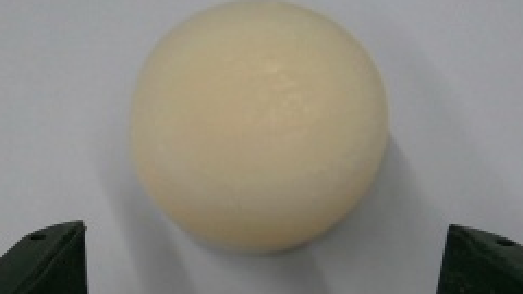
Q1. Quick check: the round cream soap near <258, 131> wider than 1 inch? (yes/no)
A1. Yes

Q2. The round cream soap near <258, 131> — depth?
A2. 112 millimetres

